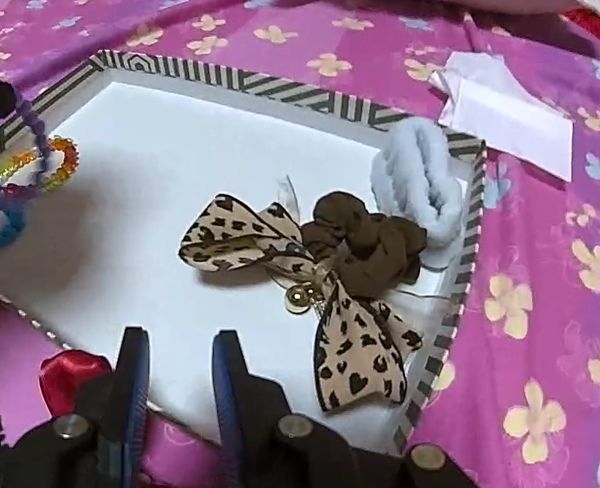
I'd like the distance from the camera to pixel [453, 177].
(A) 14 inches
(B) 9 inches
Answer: B
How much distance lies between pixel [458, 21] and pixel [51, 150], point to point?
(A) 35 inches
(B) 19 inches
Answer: B
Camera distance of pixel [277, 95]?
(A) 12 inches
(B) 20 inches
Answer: A
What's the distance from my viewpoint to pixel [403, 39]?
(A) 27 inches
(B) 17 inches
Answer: B
